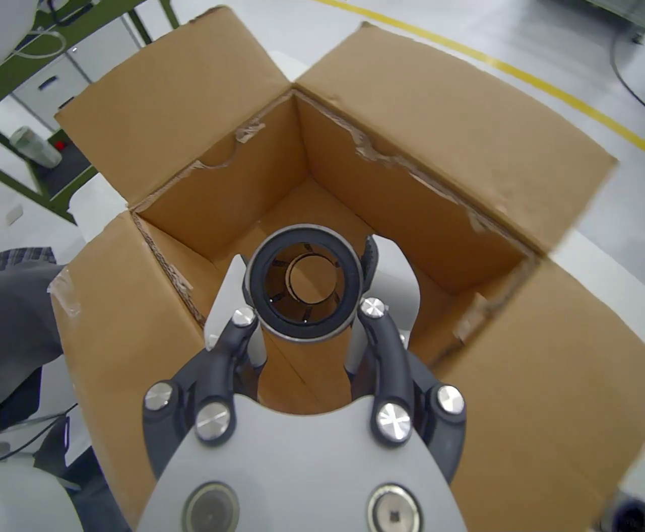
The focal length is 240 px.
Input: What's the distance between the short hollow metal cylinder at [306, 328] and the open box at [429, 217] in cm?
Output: That's roughly 20.0 cm.
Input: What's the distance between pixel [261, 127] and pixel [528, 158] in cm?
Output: That's roughly 26.2 cm.
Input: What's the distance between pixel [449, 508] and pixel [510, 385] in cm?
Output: That's roughly 14.6 cm.
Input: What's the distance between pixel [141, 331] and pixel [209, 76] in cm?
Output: That's roughly 26.4 cm.
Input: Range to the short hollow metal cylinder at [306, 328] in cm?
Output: Somewhere near 9.5 cm.
